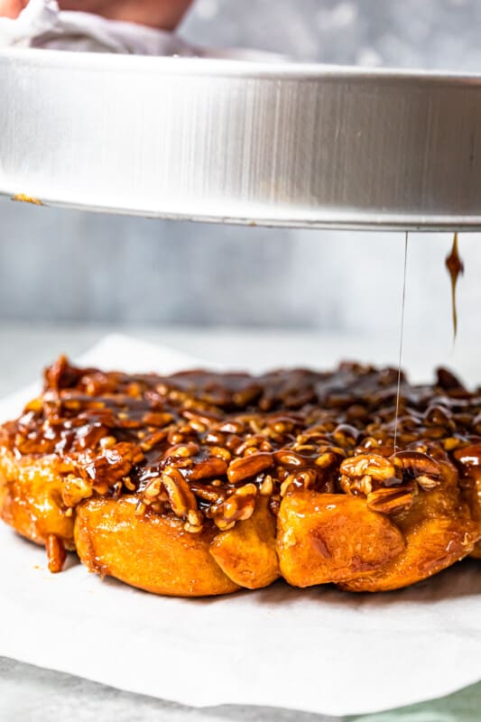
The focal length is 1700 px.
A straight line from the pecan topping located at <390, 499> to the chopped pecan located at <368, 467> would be 0.016 m long.
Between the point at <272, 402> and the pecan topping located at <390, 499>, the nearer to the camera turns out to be the pecan topping located at <390, 499>.
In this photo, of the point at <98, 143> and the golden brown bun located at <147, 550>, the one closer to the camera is the point at <98, 143>.
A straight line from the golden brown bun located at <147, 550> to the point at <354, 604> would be 0.087 m long.
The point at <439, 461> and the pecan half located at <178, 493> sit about 0.110 m from each other.
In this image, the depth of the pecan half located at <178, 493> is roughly 0.676 m.
